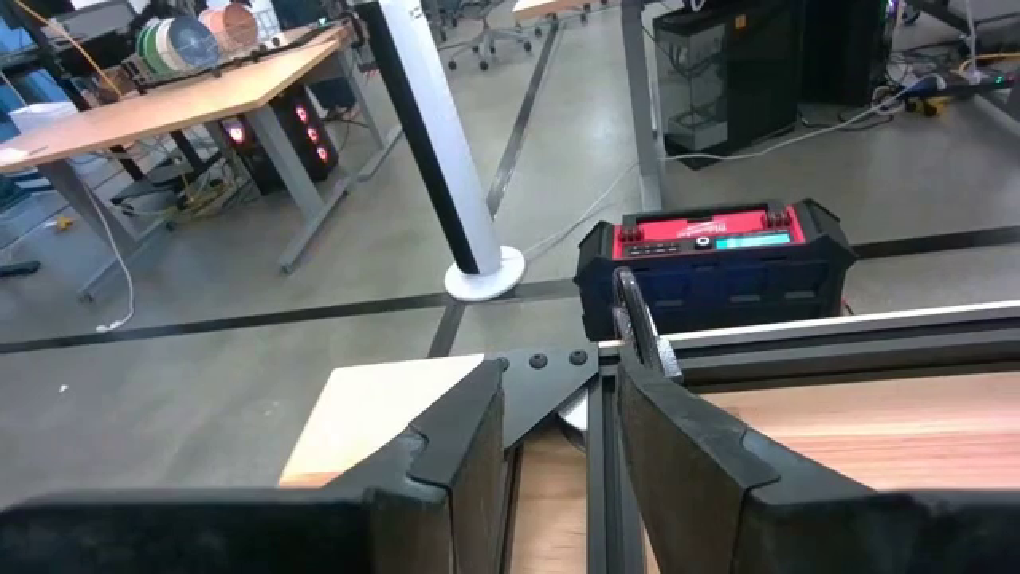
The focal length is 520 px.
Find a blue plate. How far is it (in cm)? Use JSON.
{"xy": [193, 40], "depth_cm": 255.0}
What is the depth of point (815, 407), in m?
0.228
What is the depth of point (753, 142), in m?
2.032
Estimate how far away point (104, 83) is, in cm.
270.2
